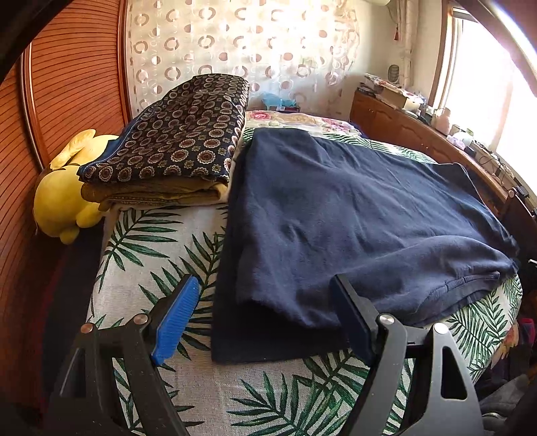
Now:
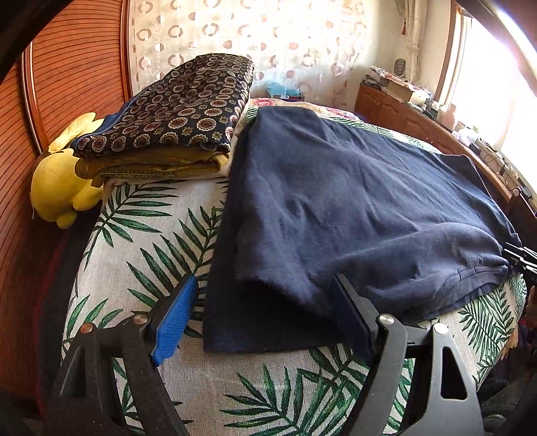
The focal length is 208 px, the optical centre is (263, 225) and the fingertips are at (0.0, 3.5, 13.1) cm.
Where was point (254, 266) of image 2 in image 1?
[252, 289]
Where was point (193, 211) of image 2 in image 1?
[197, 237]
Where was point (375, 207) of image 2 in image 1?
[363, 227]
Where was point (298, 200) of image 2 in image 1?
[292, 225]
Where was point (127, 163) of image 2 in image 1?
[132, 191]
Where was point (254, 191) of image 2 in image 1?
[251, 219]
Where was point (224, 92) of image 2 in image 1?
[221, 119]
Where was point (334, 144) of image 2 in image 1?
[326, 165]
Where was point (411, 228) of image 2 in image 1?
[398, 245]
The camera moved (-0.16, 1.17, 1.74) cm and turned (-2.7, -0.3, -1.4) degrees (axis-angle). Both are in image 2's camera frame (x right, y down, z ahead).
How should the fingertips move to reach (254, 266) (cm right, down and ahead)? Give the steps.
Same point in image 1: (252, 289)
Lens distortion: too large to triangulate
Depth by eye ≈ 10.3 cm
Right of the camera = (x - centre x) × depth / focal length = (254 - 263) × 10.3 / 208 = -0.4 cm
Down from the camera = (y - centre y) × depth / focal length = (266 - 225) × 10.3 / 208 = 2.0 cm
From the fingertips = (right, down, depth) - fingertips = (-0.4, 2.0, 10.3) - (0.0, 3.5, 13.1) = (-0.4, -1.5, -2.8) cm
Between the fingers? no
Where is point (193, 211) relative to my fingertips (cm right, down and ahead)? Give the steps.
Same point in image 1: (197, 237)
Lens distortion: small
Without the rotation = (197, 237) rotated by (2.7, 0.3, 1.4) degrees = (198, 226)
Disparity in y = 226 - 211 = 15 px
Pixels from centre = 226 - 225 = 1 px
Depth = (focal length × move down - pixels from centre × move ahead) / disparity = (208 × 1.17 - 1 × 1.74) / 15 = (243.36 - 1.74) / 15 = 241.62 / 15 = 16.1 cm
Right of the camera ≈ -5.6 cm
Down from the camera ≈ -1.2 cm
From the fingertips = (right, down, depth) - fingertips = (-5.6, -1.2, 16.1) - (0.0, 3.5, 13.1) = (-5.6, -4.7, 3.0) cm
Between the fingers? no
